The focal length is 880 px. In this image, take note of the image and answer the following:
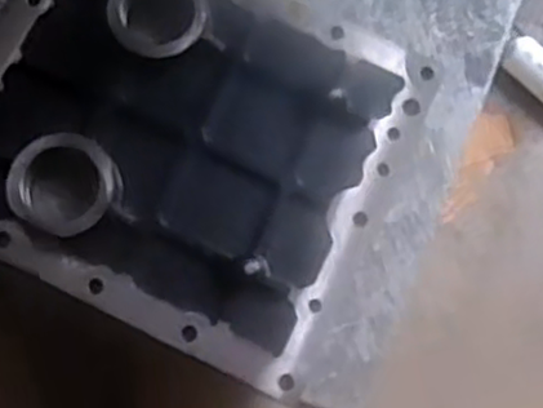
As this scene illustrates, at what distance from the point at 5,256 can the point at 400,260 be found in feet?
0.712

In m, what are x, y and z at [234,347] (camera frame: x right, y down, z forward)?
(-0.020, 0.076, 0.475)

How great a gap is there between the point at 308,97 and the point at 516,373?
879mm

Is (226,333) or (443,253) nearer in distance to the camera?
(226,333)

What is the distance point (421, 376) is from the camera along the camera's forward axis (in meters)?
1.277

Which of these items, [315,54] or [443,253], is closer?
[315,54]

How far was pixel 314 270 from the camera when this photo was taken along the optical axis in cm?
48.5

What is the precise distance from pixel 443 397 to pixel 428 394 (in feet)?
0.065

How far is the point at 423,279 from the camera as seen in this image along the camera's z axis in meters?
1.269

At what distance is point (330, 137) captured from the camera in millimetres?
499

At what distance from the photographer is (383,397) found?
128.2 cm

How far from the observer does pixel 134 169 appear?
0.498 meters

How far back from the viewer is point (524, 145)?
128.9 centimetres

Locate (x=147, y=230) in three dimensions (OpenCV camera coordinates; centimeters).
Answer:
(-6.9, 1.4, 48.9)

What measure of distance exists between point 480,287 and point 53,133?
2.927ft

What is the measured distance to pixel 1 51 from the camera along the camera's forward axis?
1.669 ft

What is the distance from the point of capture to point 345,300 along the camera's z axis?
48.8cm

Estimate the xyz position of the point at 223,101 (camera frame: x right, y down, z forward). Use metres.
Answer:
(-0.028, -0.060, 0.507)

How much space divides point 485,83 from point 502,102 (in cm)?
79.0

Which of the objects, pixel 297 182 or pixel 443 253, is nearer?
pixel 297 182

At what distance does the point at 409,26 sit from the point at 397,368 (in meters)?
0.832
